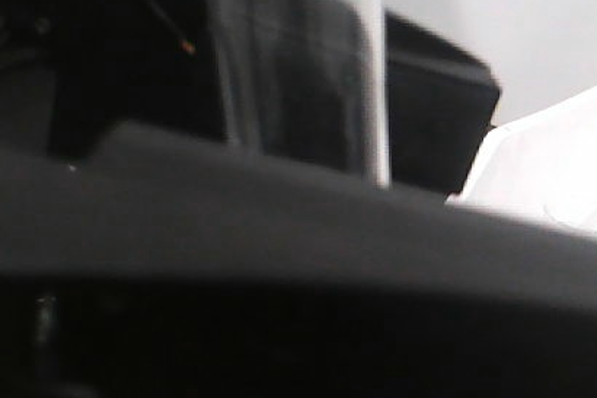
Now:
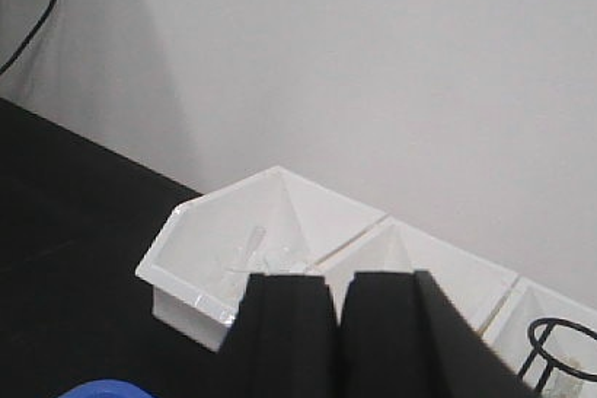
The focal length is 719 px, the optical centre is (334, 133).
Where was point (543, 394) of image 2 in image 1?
out of view
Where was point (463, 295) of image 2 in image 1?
out of view
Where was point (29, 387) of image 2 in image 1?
hidden
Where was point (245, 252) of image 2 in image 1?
[573, 201]
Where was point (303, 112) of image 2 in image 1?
out of view
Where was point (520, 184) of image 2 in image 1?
out of view
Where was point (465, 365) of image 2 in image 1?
on the gripper
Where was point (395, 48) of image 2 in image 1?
out of view
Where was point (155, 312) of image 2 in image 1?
hidden
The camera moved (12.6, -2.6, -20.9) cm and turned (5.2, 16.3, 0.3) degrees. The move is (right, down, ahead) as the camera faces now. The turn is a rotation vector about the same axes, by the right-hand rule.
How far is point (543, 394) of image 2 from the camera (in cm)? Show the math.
In image 1: out of view, so can't triangulate
Depth by eye ≈ 62.8 cm
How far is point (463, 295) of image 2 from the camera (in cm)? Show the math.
In image 1: out of view, so can't triangulate
Depth by eye ≈ 78.0 cm
